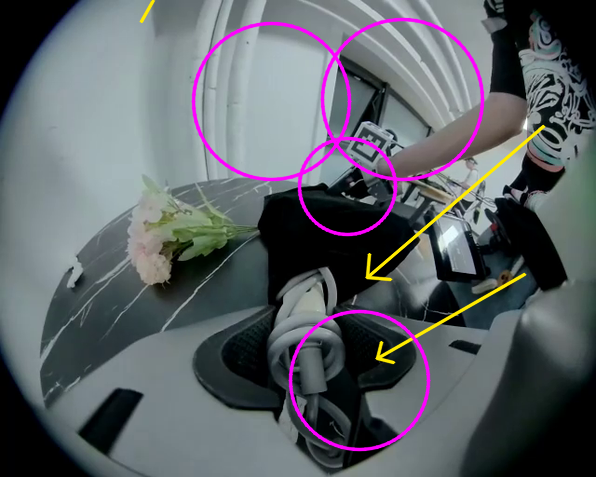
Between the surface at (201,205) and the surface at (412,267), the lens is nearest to the surface at (412,267).
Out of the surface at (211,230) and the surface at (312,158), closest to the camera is the surface at (211,230).
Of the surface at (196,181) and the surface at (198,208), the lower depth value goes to the surface at (198,208).
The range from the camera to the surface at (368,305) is 15.5 cm.
